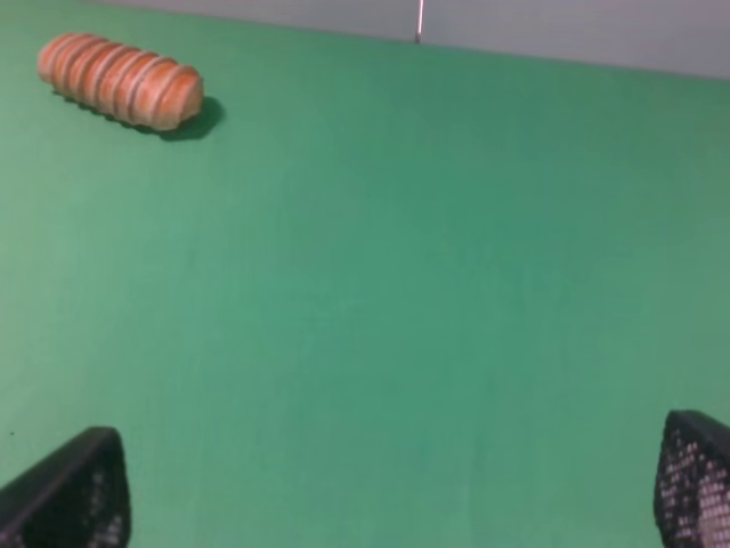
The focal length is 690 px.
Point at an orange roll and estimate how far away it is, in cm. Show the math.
Pixel: (143, 88)
Edges: (38, 57), (200, 106)
Apparent size = √((200 - 38)² + (106 - 57)²) = 169 px
Physical size ≈ 14.0 cm
Distance = focal length × physical size / apparent size = 690 × 14.0 / 169 = 57.2 cm
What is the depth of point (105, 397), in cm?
41.1
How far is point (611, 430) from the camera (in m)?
0.401
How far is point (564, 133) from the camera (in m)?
0.574
